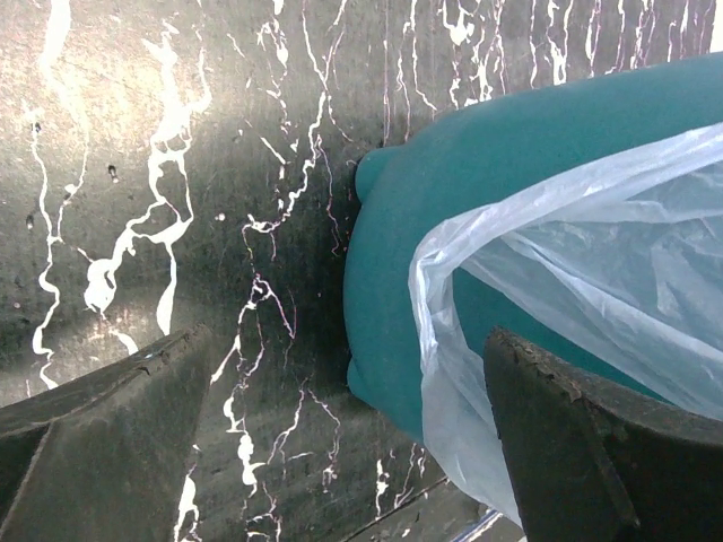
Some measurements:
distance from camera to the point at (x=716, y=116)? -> Roughly 13.4 centimeters.
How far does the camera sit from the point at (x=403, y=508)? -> About 34.3 centimeters from the camera.
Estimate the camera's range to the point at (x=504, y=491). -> Roughly 16.3 centimeters from the viewpoint.
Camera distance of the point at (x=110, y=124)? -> Looks like 18.3 centimeters.
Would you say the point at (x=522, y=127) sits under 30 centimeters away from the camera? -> yes
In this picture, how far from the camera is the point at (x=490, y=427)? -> The depth is 16.2 centimeters.
